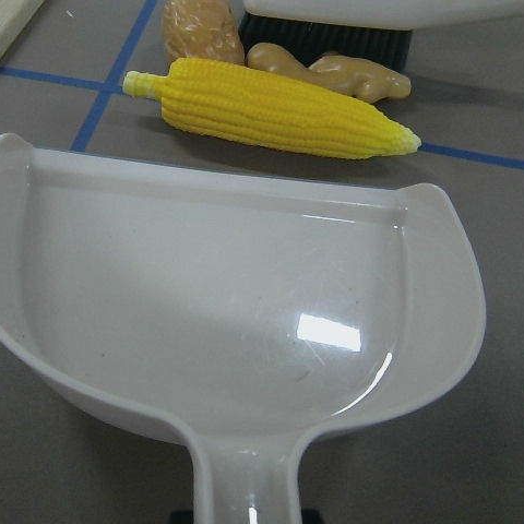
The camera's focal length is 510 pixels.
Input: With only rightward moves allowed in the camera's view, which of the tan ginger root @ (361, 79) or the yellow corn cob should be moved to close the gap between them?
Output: the yellow corn cob
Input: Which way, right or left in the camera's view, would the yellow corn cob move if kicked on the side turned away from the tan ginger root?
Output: right
